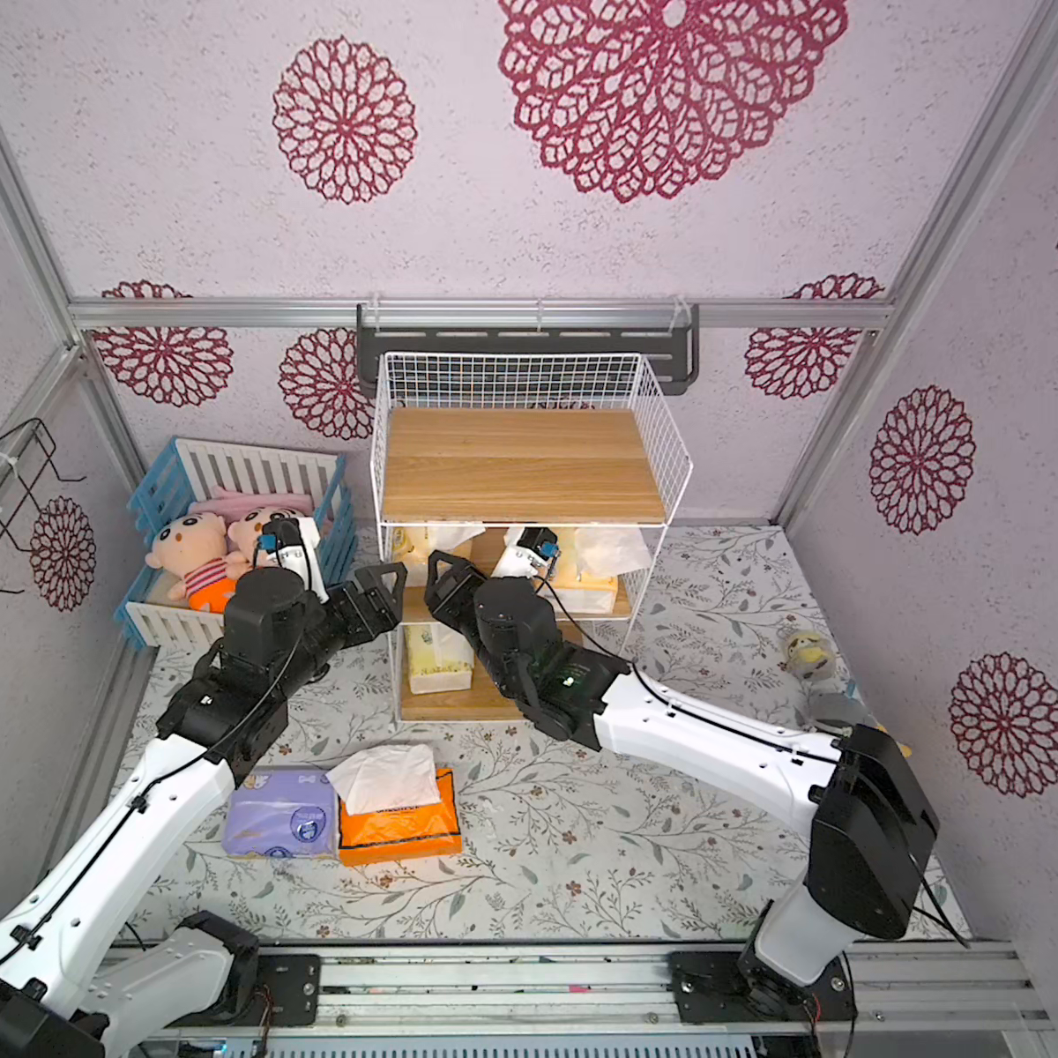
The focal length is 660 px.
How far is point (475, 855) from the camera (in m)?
0.858
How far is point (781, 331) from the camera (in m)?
1.009
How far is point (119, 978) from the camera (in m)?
0.526
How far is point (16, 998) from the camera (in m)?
0.382
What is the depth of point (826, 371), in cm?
106.4
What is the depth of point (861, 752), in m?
0.465
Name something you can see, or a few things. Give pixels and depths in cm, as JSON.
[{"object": "orange tissue pack", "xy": [398, 805], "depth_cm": 82.0}, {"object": "aluminium base rail", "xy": [185, 996], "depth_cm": 58.8}, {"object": "yellow grey penguin plush", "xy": [810, 654], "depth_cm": 99.7}]
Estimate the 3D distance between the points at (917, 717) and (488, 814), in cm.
62.3
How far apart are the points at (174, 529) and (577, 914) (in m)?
0.800
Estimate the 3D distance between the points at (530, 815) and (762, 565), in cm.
64.7
